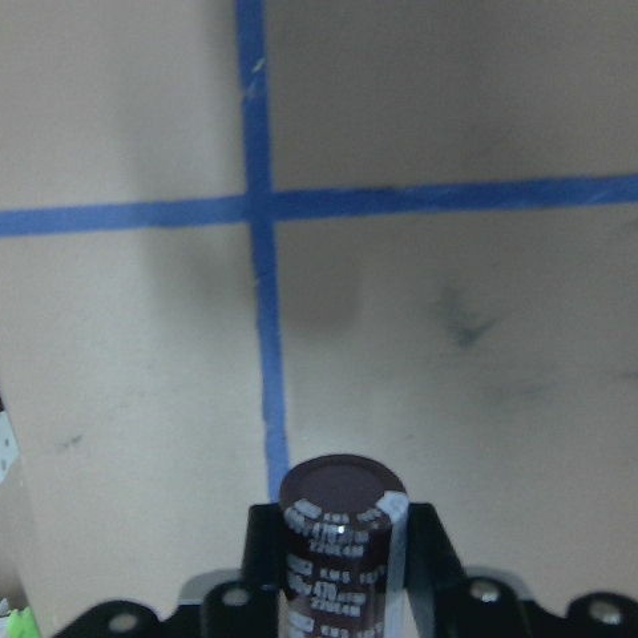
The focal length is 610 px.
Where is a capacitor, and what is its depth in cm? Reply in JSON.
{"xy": [343, 501], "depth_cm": 14.0}
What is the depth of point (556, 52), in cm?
19.6
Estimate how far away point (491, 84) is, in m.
0.199
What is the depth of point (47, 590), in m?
0.258
